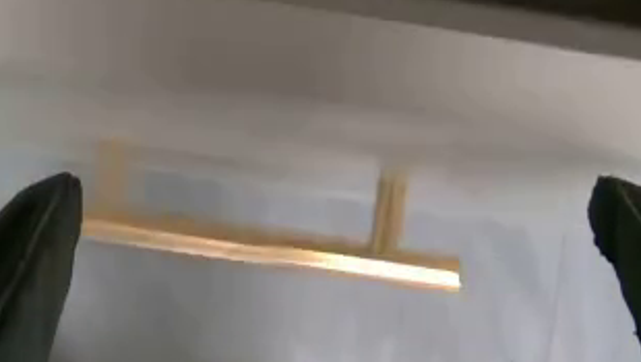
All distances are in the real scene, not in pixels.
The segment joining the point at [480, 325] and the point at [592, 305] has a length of 117 mm.
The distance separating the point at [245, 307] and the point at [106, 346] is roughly 137 mm.
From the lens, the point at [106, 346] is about 631 mm away.
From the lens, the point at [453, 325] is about 666 mm away.
